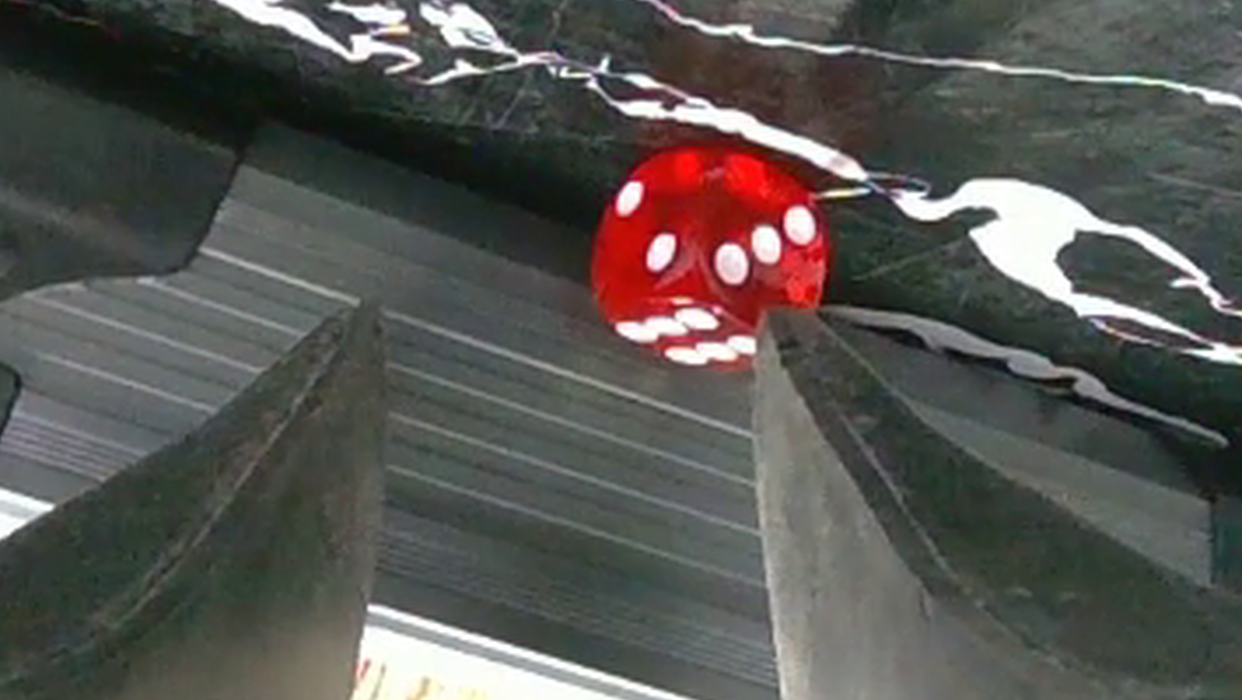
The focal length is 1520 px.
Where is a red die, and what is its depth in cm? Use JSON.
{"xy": [711, 246], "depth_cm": 15.0}
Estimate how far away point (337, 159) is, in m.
0.165
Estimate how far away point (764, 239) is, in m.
0.150
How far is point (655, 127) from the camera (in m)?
0.154
